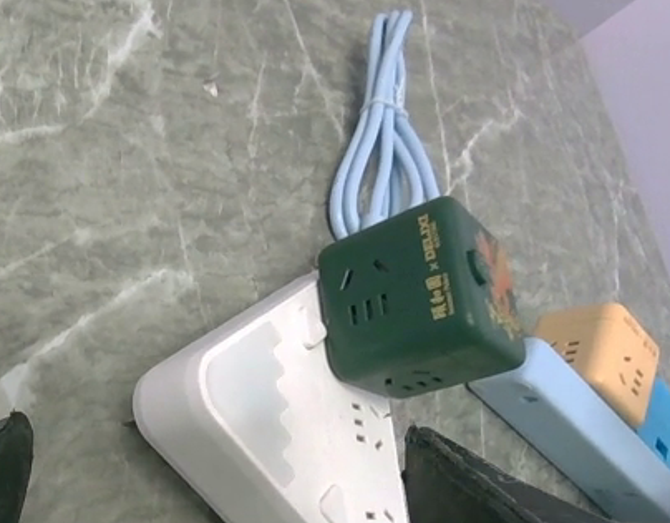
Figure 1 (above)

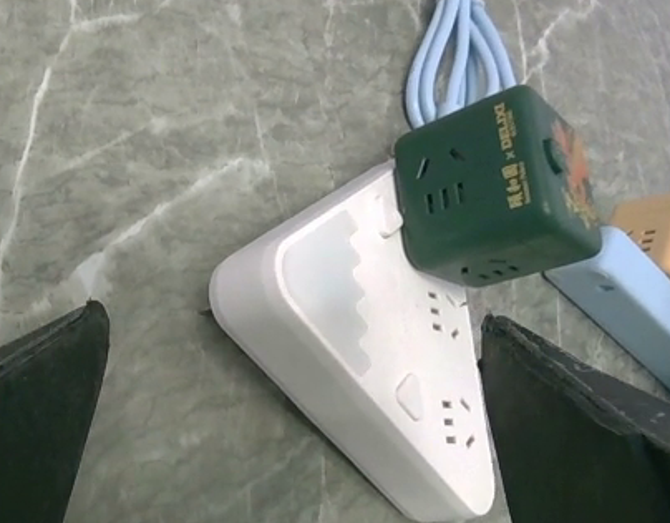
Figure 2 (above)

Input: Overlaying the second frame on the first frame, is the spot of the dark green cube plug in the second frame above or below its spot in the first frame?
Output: above
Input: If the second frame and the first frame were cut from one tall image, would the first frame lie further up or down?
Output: up
